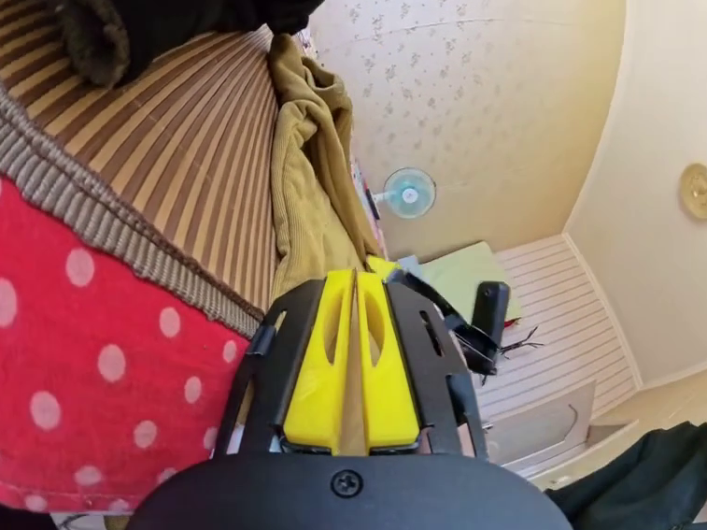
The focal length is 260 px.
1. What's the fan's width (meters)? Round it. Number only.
0.4
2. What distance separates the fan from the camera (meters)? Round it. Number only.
1.9
